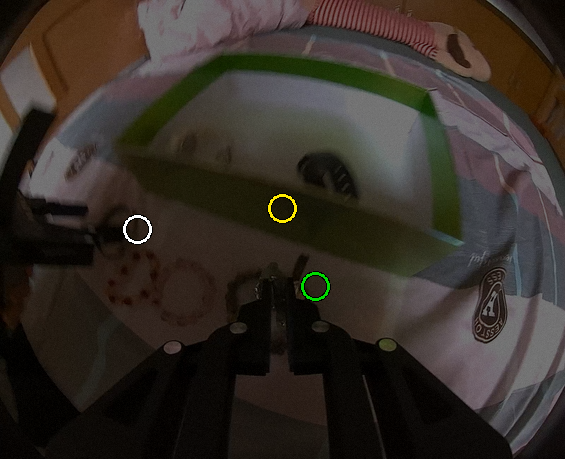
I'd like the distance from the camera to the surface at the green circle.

15.7 cm

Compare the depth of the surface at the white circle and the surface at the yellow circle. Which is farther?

the surface at the white circle

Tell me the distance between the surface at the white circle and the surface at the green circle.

17.5 cm

